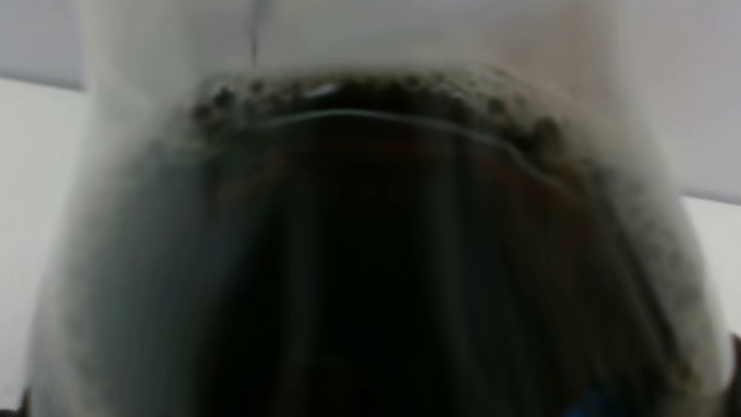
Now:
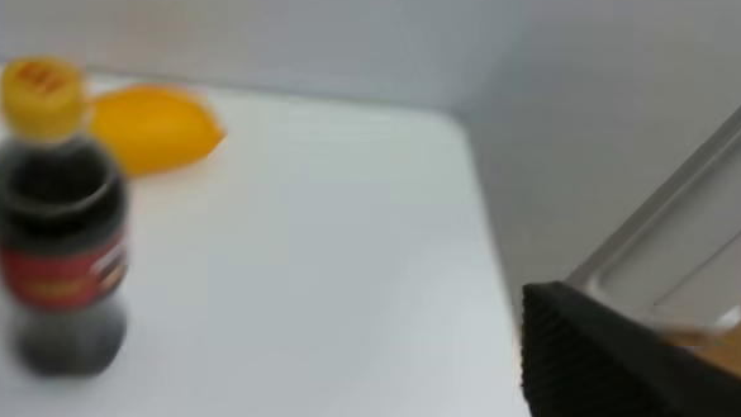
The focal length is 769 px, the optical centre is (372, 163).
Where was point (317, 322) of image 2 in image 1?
out of view
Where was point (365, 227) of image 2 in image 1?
out of view
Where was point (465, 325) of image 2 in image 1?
out of view
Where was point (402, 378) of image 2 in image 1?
out of view
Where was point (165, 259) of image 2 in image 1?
out of view
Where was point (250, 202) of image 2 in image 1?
out of view
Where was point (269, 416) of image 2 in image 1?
out of view
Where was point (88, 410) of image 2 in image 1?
out of view
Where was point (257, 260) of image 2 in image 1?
out of view
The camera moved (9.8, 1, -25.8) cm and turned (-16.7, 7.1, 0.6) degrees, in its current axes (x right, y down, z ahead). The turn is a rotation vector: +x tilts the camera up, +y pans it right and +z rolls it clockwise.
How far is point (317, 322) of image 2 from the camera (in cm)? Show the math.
Same point in image 1: out of view, so can't triangulate
Estimated depth: about 46.0 cm
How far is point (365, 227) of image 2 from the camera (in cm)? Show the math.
Same point in image 1: out of view, so can't triangulate
Estimated depth: about 50.7 cm
